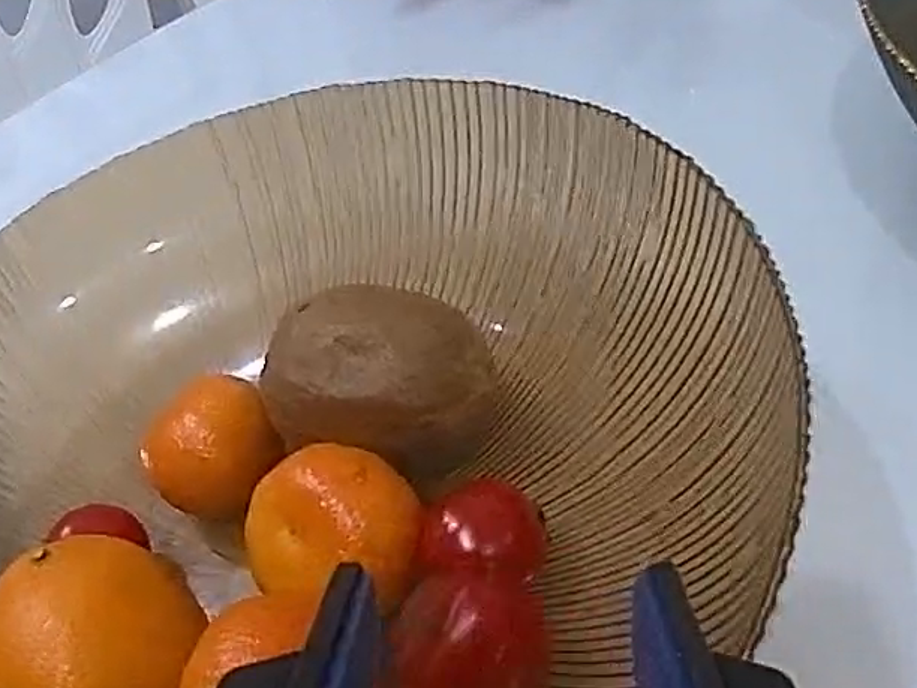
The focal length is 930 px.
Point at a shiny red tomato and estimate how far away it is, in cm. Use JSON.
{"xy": [466, 640], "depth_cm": 18.3}
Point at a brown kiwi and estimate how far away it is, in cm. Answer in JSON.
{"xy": [384, 369], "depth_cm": 22.6}
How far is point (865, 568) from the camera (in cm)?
20.9
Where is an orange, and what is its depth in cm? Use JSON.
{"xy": [209, 444], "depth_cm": 24.2}
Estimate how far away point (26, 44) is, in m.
0.621
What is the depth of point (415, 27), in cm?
48.4
